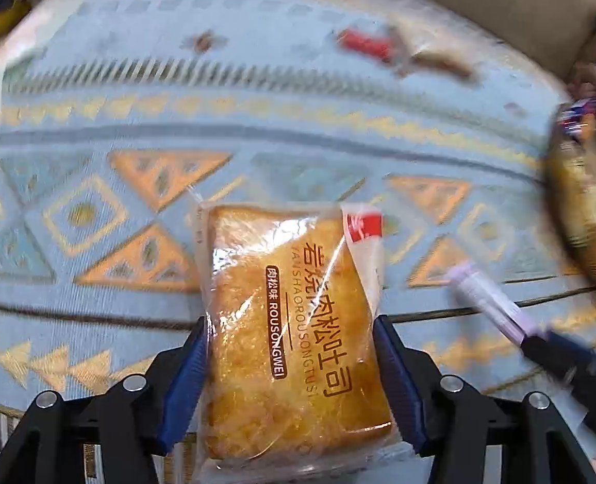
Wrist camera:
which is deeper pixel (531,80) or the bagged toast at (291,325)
Pixel (531,80)

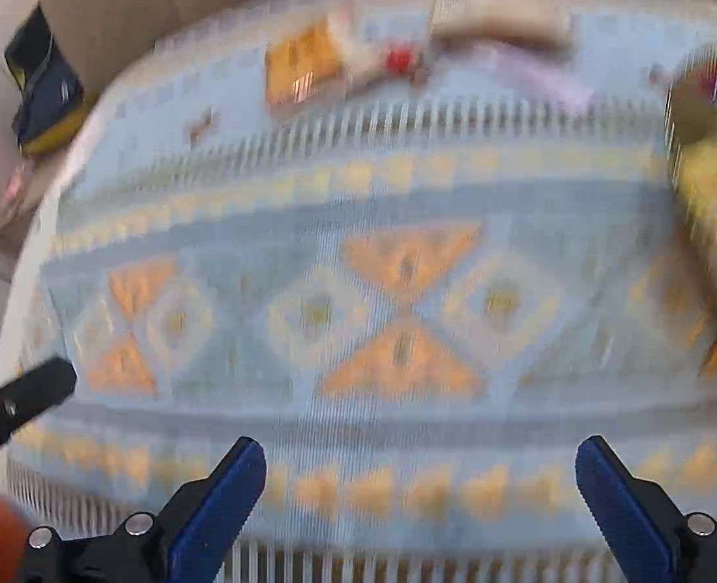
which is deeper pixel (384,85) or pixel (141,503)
Pixel (384,85)

